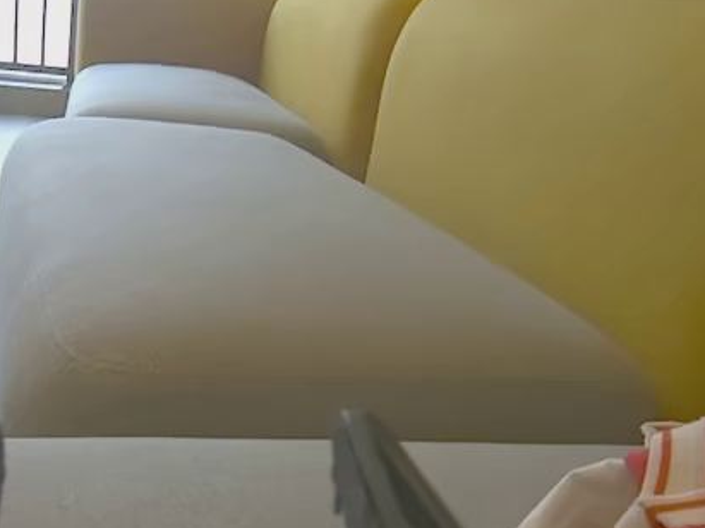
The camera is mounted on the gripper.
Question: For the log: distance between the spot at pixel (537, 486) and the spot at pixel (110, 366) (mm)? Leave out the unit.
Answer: 317

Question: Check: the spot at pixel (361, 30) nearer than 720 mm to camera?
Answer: No.

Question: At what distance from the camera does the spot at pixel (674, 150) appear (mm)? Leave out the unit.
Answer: 867

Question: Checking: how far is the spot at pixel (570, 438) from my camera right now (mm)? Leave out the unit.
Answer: 760

